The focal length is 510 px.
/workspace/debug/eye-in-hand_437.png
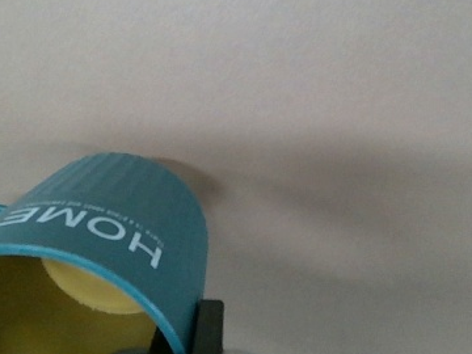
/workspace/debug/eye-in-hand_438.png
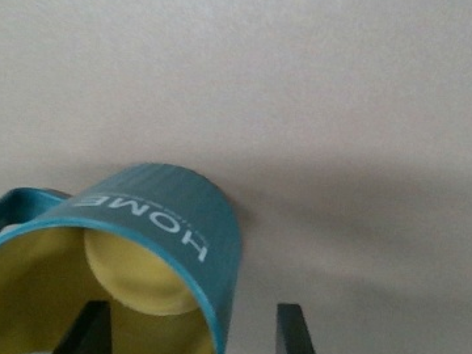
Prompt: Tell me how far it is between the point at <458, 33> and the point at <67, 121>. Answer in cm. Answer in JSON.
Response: {"estimate_cm": 17.1}

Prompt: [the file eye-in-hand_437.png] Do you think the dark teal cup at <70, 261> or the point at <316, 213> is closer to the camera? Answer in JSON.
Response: {"estimate": "dark teal cup at <70, 261>"}

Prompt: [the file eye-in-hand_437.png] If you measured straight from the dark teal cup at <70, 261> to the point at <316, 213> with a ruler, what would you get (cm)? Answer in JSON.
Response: {"estimate_cm": 14.2}

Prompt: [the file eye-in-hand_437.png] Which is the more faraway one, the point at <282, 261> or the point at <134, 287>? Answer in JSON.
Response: {"estimate": "point at <282, 261>"}

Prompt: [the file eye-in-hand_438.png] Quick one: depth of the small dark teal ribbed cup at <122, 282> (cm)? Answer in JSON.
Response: {"estimate_cm": 21.7}

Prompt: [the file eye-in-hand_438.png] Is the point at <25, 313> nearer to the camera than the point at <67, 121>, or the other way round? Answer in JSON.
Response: {"estimate": "point at <25, 313>"}

